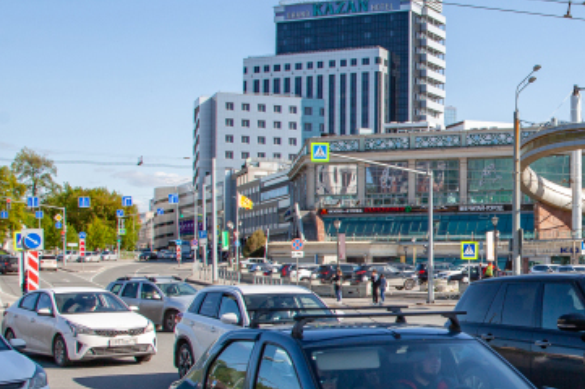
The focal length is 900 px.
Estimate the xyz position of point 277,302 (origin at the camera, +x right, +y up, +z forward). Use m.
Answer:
(-0.24, -1.87, 15.71)

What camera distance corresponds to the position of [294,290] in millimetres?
16182

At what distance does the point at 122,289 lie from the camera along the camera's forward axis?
28462mm

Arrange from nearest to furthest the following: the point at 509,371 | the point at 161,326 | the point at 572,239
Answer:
the point at 509,371
the point at 161,326
the point at 572,239

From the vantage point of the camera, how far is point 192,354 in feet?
52.0

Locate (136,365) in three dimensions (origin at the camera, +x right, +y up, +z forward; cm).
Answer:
(-314, -350, 1877)

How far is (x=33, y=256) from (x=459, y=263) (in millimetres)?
47330

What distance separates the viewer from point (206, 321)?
15.6m

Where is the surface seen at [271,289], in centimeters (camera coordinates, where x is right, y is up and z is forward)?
(-37, -170, 1625)

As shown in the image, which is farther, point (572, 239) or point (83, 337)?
point (572, 239)

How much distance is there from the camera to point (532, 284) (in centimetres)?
1010

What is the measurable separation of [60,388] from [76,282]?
43519mm

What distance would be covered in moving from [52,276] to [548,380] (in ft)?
214

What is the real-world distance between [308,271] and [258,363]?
64279 millimetres

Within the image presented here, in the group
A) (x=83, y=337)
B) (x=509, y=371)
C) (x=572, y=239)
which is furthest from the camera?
(x=572, y=239)

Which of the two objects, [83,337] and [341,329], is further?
[83,337]

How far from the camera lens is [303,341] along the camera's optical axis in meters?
5.92

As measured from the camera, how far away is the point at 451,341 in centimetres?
617

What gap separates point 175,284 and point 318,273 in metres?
36.0

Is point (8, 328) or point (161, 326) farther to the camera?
point (161, 326)

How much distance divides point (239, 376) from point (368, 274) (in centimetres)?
4611

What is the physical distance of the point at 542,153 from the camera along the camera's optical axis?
214 feet

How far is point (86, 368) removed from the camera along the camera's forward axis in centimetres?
1849
